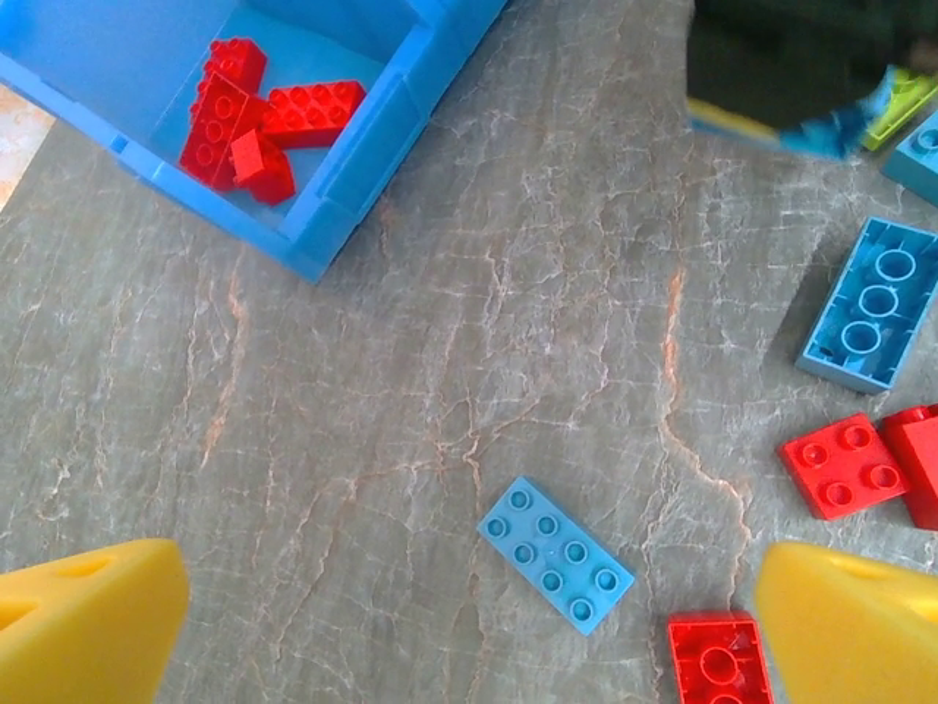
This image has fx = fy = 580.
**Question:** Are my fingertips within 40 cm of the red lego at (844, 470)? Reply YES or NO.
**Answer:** YES.

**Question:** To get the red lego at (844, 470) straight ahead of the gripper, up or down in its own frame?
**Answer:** Down.

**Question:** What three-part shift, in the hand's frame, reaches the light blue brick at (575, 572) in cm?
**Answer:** Right: 4.5 cm / down: 11.6 cm / forward: 10.8 cm.

